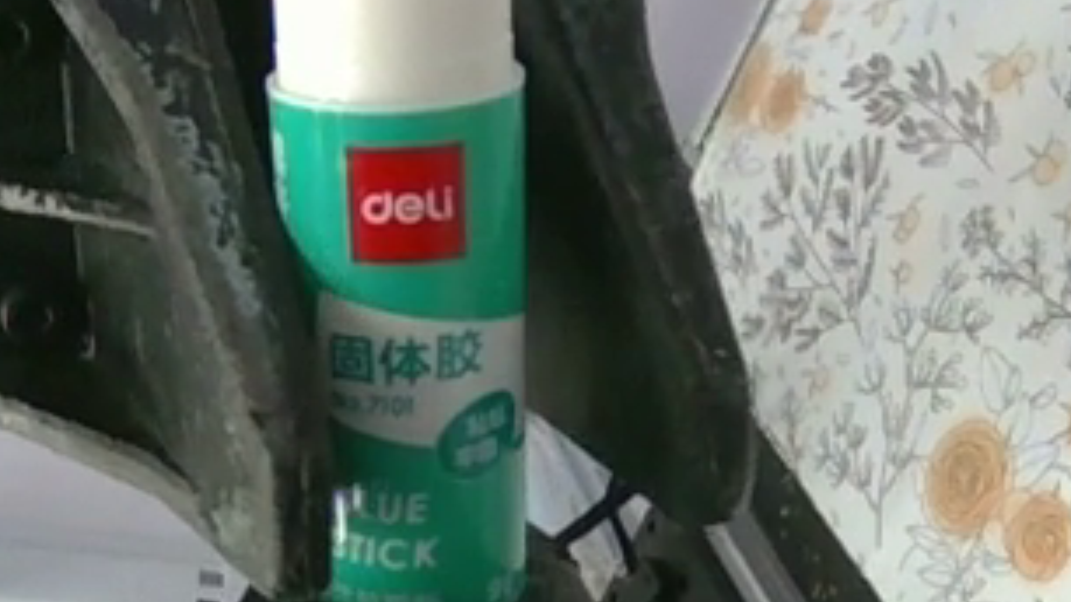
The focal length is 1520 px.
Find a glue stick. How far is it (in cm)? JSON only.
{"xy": [400, 183], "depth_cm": 11.3}
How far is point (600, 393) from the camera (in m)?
0.132
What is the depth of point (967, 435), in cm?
50.2
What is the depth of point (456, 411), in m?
0.119
